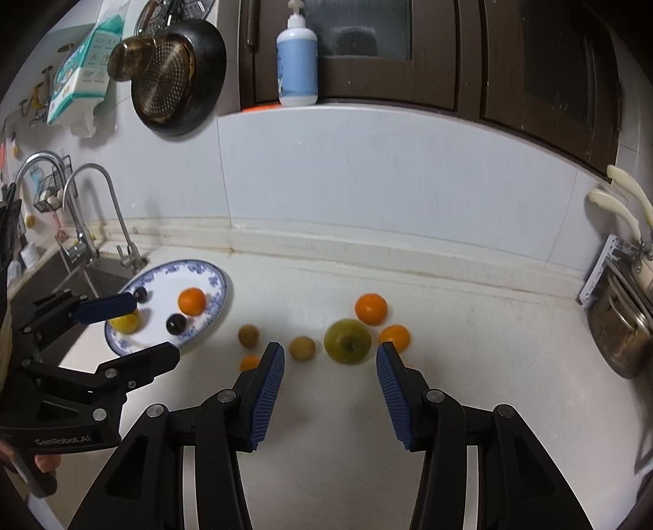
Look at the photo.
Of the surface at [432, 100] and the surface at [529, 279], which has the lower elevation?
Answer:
The surface at [529, 279] is lower.
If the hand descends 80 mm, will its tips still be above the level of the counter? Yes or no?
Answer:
Yes
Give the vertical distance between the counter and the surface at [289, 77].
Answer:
Its height is 294 mm.
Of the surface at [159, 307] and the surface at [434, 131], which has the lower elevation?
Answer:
The surface at [159, 307] is lower.
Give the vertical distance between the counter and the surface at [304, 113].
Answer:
It's 236 mm up.
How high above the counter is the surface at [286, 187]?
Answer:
It's 121 mm up.
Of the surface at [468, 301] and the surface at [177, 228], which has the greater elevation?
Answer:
It's the surface at [177, 228].
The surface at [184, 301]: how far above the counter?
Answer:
It's 29 mm up.
